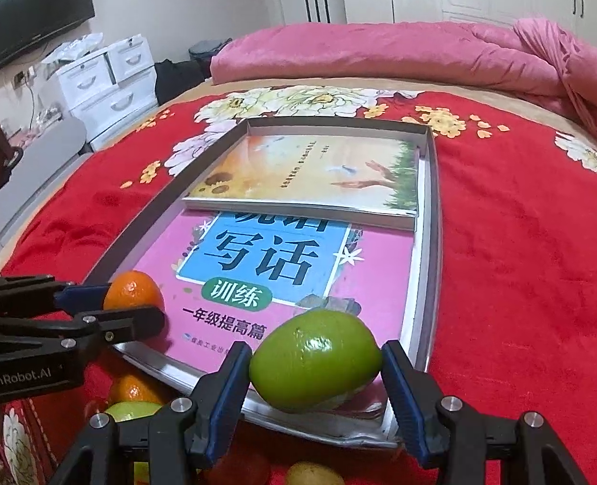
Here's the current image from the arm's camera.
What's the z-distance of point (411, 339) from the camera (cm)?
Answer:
14.0 cm.
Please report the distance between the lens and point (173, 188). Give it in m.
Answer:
0.259 m.
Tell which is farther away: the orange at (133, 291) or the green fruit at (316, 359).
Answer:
The orange.
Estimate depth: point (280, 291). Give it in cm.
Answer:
18.0 cm.
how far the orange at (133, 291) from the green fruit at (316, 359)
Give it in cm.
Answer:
12.1 cm.
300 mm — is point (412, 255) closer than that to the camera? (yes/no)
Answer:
Yes.
